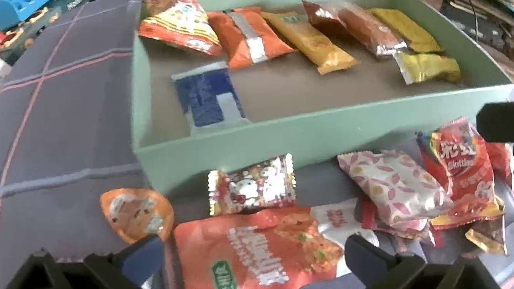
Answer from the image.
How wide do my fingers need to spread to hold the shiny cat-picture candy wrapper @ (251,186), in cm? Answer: 2.7 centimetres
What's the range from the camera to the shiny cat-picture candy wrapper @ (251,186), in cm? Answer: 17.2 centimetres
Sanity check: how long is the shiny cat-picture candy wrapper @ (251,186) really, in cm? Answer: 5.6 centimetres
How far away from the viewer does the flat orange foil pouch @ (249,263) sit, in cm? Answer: 15.2 centimetres
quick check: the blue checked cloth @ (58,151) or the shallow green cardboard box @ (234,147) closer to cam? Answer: the shallow green cardboard box
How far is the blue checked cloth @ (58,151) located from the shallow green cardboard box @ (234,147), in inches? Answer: 6.5 inches
